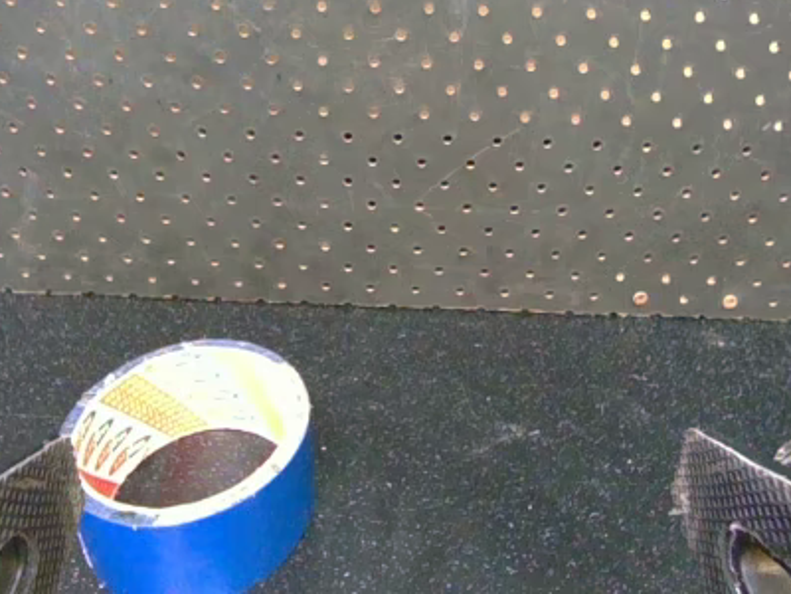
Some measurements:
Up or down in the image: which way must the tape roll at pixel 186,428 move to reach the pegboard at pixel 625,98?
up
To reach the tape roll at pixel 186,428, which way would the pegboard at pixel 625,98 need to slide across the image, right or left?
left
